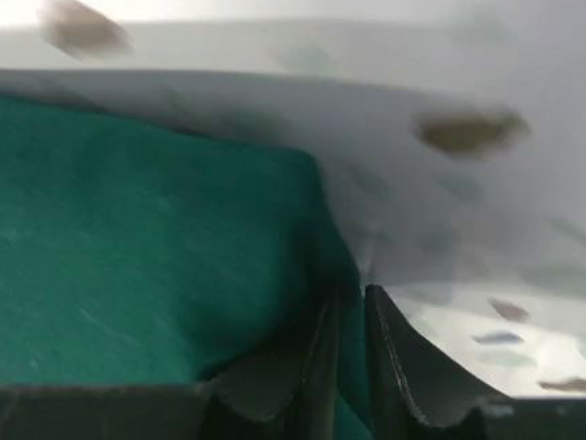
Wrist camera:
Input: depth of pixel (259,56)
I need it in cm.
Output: 9.6 cm
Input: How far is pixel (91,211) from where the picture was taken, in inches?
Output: 4.6 in
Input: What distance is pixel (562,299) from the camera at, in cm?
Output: 12.2 cm
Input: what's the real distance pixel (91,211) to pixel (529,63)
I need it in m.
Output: 0.089 m
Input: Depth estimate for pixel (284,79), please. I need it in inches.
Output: 3.9 in
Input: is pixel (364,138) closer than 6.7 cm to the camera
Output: No
